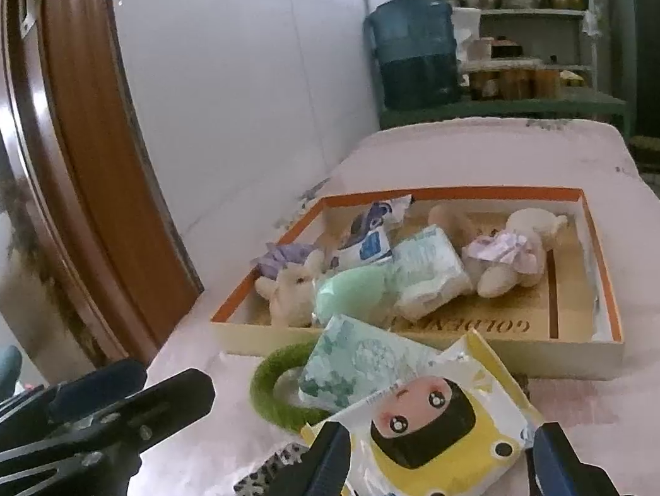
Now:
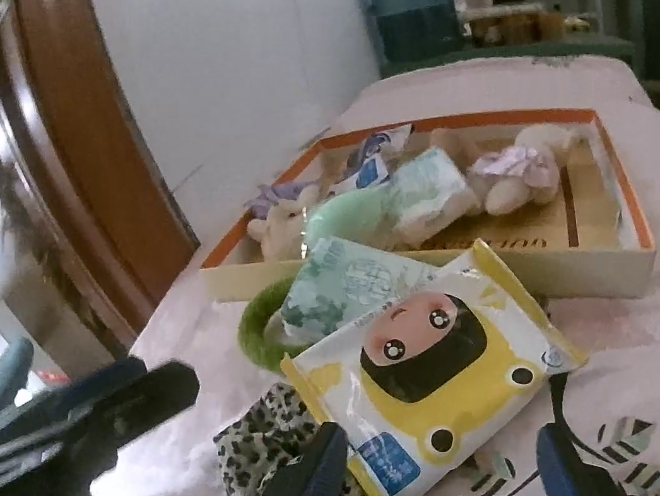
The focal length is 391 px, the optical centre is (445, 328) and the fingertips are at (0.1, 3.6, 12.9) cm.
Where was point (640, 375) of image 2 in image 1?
[604, 449]
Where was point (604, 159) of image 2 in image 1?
[587, 243]
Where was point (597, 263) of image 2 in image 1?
[573, 352]
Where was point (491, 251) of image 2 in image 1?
[482, 339]
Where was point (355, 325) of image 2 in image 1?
[366, 402]
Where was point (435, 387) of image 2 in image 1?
[431, 456]
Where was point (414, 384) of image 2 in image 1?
[415, 454]
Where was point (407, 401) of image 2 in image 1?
[409, 467]
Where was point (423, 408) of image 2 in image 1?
[422, 474]
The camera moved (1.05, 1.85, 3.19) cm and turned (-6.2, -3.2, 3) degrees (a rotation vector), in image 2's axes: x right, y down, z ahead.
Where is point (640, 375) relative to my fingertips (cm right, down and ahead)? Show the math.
In image 1: (604, 449)
Lens distortion: too large to triangulate
Estimated depth: about 16.3 cm
Right of the camera: about 9.0 cm
Down from the camera: about 2.2 cm
From the fingertips = (right, down, depth) - fingertips = (9.0, 2.2, 16.3) - (0.1, 3.6, 12.9) = (8.9, -1.4, 3.4) cm
Between the fingers? no
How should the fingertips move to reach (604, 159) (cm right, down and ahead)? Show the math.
In image 1: (587, 243)
Lens distortion: too large to triangulate
Estimated depth: about 27.6 cm
Right of the camera: about 12.8 cm
Down from the camera: about -13.6 cm
From the fingertips = (right, down, depth) - fingertips = (12.8, -13.6, 27.6) - (0.1, 3.6, 12.9) = (12.7, -17.2, 14.7) cm
Between the fingers? no
